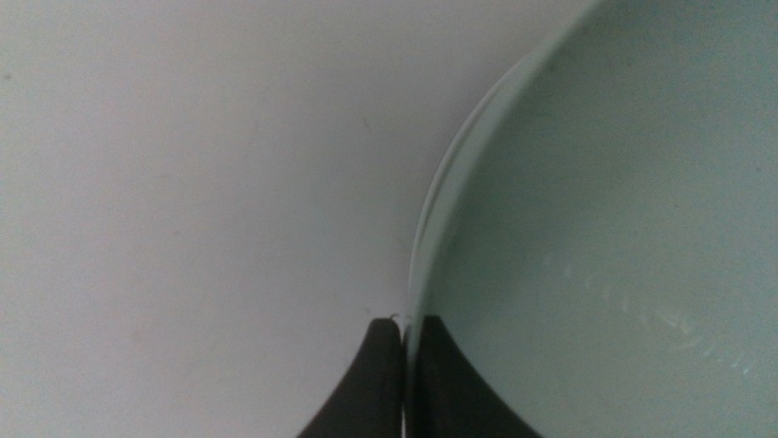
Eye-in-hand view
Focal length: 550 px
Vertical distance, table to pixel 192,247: 0.0 cm
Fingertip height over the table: 7.7 cm
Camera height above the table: 18.9 cm
